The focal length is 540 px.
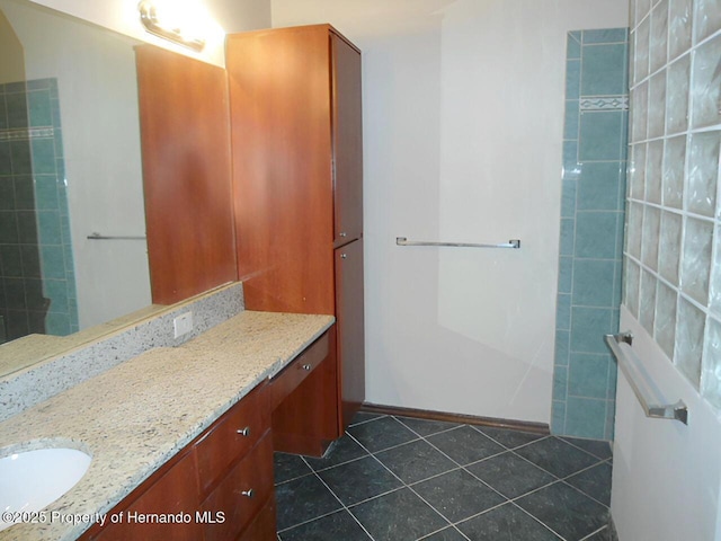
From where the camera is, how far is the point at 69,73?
5.53ft

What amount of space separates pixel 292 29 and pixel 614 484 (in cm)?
231

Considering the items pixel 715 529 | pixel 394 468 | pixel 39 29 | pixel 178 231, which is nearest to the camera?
pixel 715 529

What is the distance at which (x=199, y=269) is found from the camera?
2.34m

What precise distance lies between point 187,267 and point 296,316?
56cm

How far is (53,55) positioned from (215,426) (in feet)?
3.94

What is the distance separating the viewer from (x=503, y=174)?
2.81 m

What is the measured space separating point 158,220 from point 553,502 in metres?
2.04

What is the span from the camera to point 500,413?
9.96ft

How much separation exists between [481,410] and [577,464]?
590 mm

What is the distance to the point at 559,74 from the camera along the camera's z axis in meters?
2.66

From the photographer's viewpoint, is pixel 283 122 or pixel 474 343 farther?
pixel 474 343

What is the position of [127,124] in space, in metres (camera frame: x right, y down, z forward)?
(-0.84, -0.53, 1.94)

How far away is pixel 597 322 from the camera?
2.78 metres

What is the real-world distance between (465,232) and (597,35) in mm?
1131

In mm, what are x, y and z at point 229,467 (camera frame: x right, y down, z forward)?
(-377, 564, 1546)

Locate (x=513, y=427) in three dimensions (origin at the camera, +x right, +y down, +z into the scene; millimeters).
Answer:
(844, 869, 2979)

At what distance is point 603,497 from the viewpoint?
2.37 m

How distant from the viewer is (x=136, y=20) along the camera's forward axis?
194cm

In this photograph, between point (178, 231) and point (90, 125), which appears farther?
point (178, 231)

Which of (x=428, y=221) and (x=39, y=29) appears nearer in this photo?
(x=39, y=29)

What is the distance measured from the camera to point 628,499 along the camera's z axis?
6.02 ft

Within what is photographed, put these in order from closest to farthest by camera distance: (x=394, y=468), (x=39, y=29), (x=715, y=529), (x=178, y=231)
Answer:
(x=715, y=529) < (x=39, y=29) < (x=178, y=231) < (x=394, y=468)
